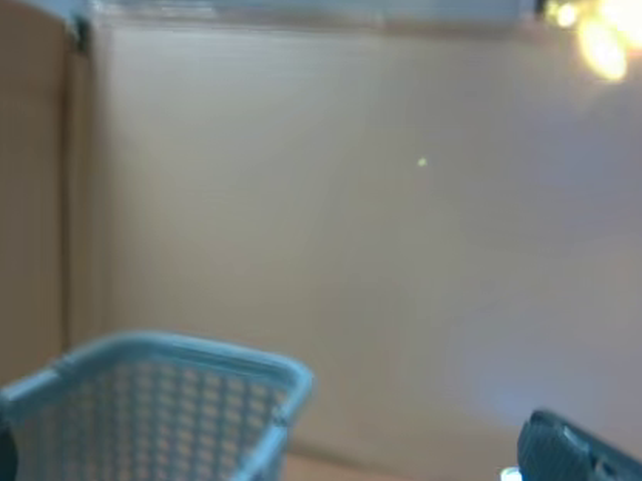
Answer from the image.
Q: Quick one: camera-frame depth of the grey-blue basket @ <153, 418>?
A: Close to 74 centimetres.
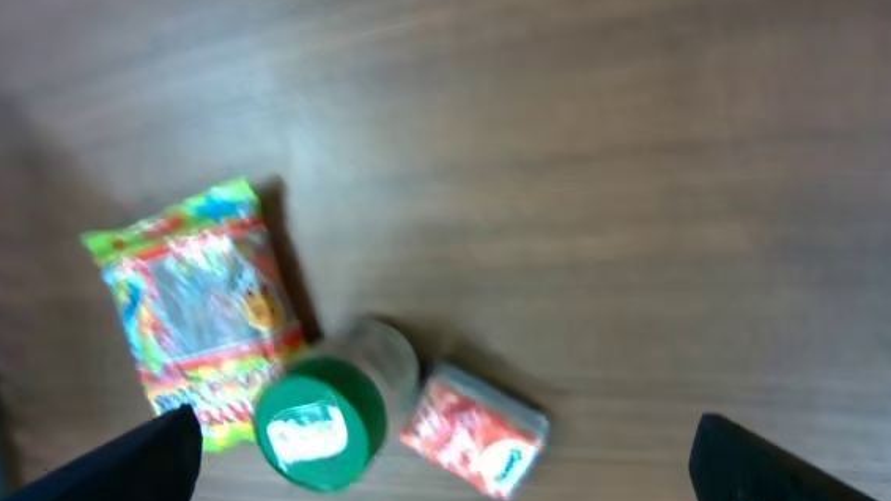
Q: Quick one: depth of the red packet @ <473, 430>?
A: Close to 28 centimetres.
